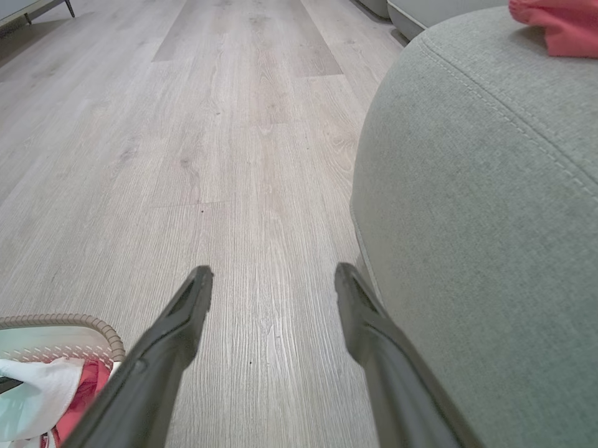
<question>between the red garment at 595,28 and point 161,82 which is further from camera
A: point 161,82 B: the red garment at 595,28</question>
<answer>A</answer>
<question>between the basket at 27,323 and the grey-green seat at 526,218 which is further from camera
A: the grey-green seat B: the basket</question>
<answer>B</answer>
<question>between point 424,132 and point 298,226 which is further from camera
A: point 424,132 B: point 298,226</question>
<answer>B</answer>
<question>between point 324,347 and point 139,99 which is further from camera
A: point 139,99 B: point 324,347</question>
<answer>A</answer>
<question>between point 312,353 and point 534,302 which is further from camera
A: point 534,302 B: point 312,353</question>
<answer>B</answer>
